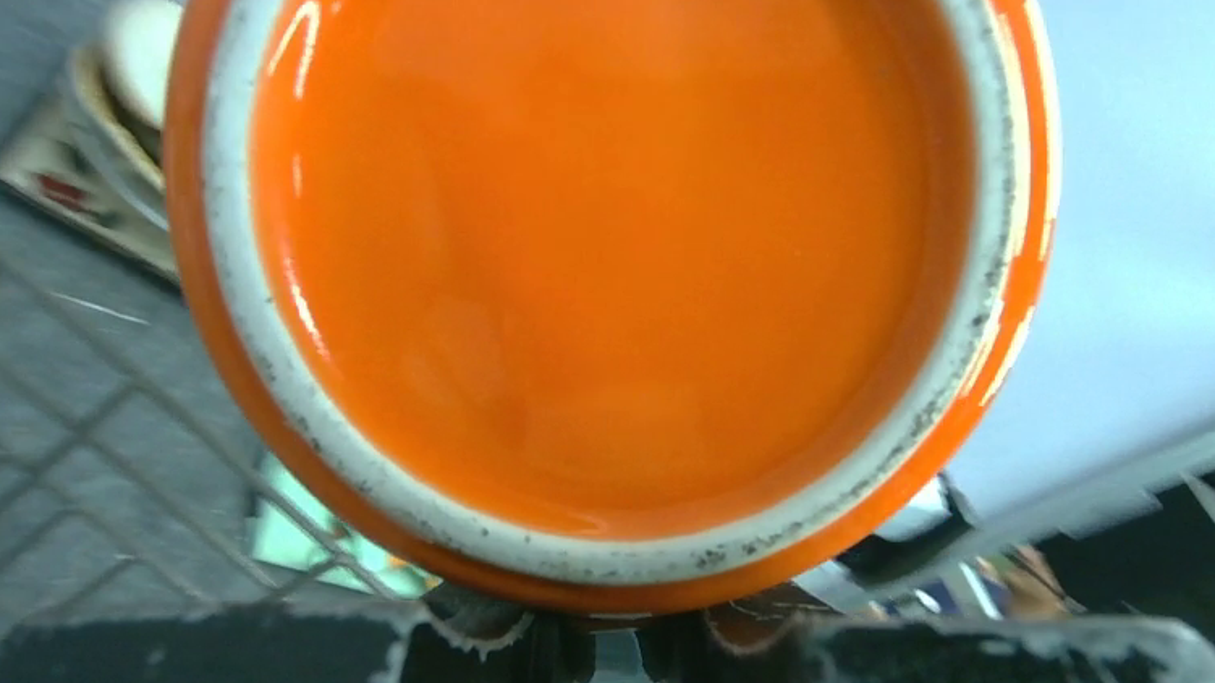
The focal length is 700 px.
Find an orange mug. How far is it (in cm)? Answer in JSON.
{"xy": [612, 238], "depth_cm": 8.5}
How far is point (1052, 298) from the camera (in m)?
0.548
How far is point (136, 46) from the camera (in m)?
0.501
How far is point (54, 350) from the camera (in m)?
0.453
